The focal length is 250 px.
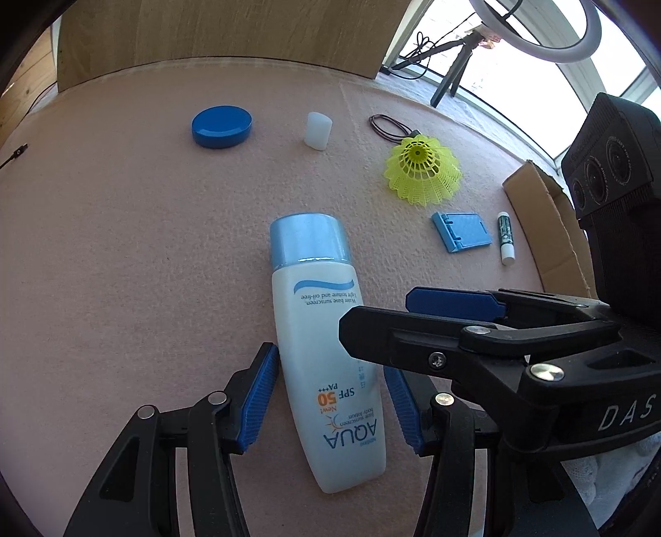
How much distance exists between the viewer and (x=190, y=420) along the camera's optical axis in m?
0.062

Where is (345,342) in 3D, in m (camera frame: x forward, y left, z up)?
(0.090, -0.004, -0.022)

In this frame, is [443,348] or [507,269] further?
[507,269]

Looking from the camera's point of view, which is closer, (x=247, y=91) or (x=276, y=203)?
(x=276, y=203)

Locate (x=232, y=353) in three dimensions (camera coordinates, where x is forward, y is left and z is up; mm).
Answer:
(115, 49, -36)

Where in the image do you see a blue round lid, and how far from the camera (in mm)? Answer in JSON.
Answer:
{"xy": [221, 125], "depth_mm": 146}

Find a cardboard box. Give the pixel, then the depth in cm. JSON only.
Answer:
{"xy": [545, 227], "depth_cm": 22.8}

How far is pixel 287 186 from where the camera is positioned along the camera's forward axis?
0.161m

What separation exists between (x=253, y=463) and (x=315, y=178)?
0.597ft

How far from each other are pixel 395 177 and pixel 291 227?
0.113 m

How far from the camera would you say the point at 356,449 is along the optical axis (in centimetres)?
9.9

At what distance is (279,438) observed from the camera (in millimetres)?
107

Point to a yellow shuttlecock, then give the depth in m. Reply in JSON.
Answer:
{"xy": [423, 171], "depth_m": 0.183}

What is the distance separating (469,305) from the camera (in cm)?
12.5

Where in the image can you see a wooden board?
[222,37]

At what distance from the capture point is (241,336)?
0.119m

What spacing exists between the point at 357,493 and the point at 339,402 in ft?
0.224

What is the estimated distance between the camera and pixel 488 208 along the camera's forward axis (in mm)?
252

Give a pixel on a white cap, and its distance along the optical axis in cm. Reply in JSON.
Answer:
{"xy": [318, 130], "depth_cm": 17.1}

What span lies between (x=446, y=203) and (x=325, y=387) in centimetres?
20.2

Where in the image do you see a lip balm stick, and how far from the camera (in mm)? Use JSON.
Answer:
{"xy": [505, 237], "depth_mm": 222}

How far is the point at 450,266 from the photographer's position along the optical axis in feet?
0.622
